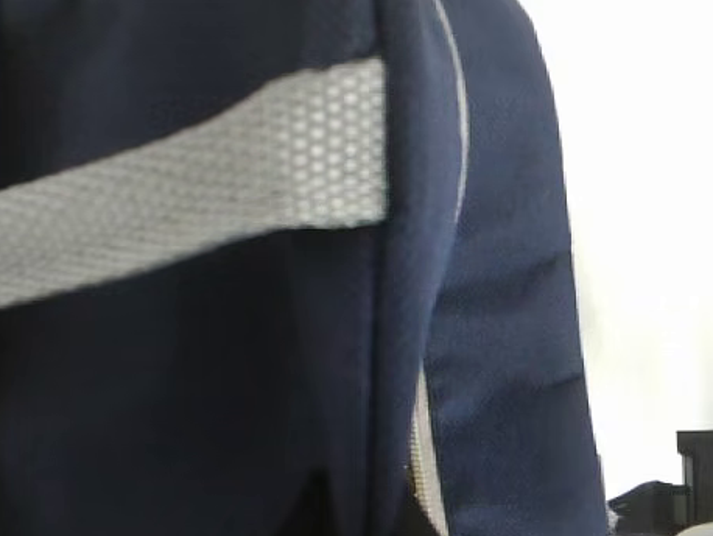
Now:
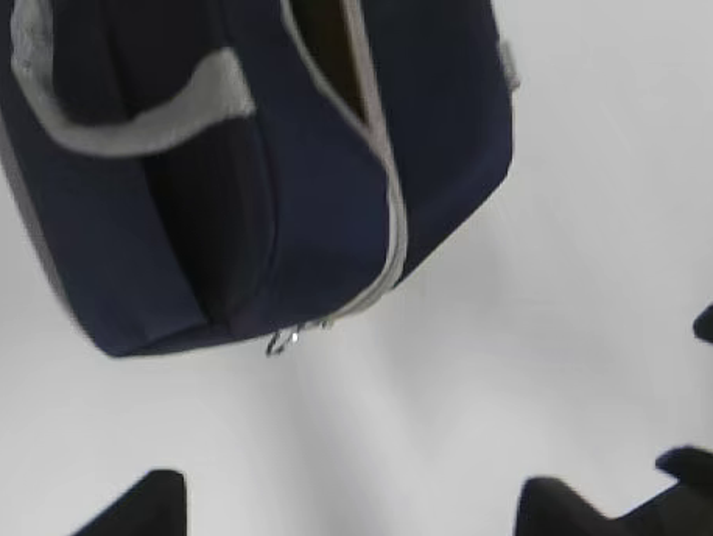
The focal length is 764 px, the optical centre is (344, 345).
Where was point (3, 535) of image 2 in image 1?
out of view
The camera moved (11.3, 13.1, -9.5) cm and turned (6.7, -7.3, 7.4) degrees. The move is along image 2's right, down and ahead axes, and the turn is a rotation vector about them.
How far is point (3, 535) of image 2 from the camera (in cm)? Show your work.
In image 1: out of view, so can't triangulate
Depth ≈ 33.8 cm
